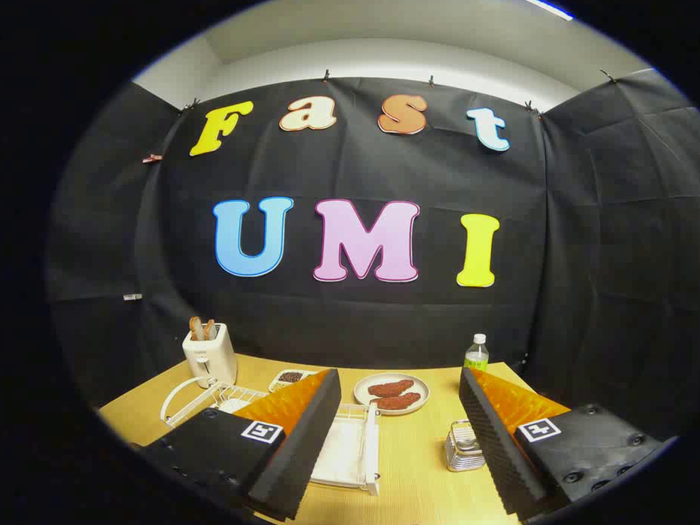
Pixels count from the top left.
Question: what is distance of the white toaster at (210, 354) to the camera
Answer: about 53.2 cm

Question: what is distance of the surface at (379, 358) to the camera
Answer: about 82.7 cm

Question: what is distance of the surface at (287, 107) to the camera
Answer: about 83.3 cm

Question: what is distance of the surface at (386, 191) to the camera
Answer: about 82.4 cm

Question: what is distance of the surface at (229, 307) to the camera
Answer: about 84.5 cm

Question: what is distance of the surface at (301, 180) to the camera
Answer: about 83.3 cm

